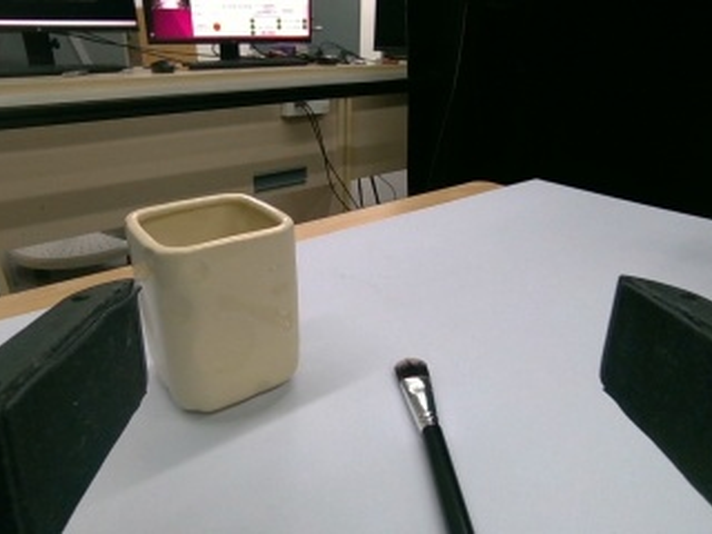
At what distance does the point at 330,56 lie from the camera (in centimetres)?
186.7

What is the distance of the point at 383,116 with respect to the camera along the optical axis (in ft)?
6.186

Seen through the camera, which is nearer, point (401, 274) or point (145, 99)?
point (401, 274)

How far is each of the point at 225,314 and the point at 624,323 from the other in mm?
204

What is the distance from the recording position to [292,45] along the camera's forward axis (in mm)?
1962

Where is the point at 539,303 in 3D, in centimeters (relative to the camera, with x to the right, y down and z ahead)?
(15.1, 3.0, 41.2)

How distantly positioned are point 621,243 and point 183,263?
47.9cm

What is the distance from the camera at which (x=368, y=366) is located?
0.328 metres

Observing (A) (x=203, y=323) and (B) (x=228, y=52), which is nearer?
(A) (x=203, y=323)

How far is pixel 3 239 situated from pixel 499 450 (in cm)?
138.4

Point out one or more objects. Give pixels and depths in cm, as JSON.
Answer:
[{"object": "brush", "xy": [432, 446], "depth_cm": 25.4}, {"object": "board", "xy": [519, 292], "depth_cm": 43.1}, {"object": "cup", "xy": [216, 301], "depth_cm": 24.9}]

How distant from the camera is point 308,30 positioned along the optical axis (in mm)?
1852

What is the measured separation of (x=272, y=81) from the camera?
1.438 meters

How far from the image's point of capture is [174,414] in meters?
0.279

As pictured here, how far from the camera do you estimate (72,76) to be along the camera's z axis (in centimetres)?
124.4

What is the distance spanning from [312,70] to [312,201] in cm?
55.7

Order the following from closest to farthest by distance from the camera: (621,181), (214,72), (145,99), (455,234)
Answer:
(455,234), (145,99), (621,181), (214,72)

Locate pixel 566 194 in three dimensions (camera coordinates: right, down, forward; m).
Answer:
(0.295, -0.102, 0.704)
